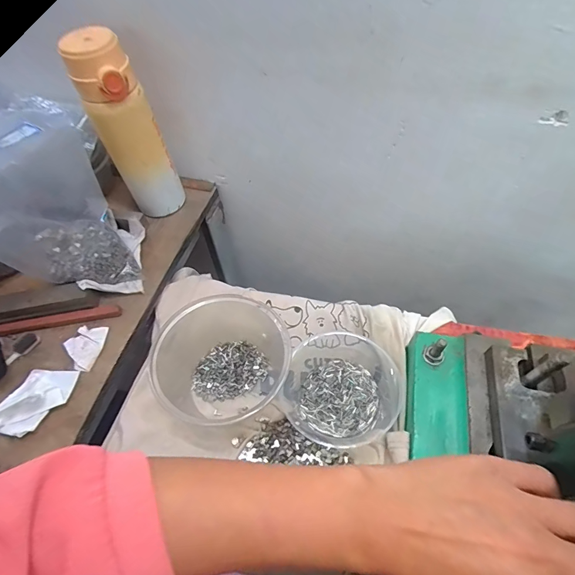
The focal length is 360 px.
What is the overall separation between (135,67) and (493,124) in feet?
1.27

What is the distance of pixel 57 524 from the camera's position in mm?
181

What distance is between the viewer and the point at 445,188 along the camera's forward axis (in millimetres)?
469

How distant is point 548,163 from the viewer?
0.41 metres

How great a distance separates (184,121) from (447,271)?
459 mm

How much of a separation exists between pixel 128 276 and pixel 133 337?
0.09 metres

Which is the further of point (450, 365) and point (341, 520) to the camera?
point (450, 365)

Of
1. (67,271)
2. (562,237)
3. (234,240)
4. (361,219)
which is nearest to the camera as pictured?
(67,271)

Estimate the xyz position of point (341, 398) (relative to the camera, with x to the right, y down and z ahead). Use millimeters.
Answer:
(60, 123, 401)

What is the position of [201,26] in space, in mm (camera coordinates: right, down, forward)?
(-95, -287, 399)

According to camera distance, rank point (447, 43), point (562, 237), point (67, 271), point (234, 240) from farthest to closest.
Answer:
point (234, 240) > point (562, 237) > point (67, 271) > point (447, 43)

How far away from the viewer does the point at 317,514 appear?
193 mm

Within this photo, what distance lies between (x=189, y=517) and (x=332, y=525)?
0.249 feet

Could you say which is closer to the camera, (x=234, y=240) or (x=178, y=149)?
(x=178, y=149)

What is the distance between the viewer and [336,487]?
0.20 meters

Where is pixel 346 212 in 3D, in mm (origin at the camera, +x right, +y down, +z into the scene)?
(96, -123, 593)

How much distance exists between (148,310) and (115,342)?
0.06 m

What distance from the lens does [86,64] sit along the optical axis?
343 millimetres

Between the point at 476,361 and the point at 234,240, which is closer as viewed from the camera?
the point at 476,361

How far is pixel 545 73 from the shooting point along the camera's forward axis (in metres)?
0.33

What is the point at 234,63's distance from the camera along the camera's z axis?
0.43 m

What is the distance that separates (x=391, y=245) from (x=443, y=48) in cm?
30.0

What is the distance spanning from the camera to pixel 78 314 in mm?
440
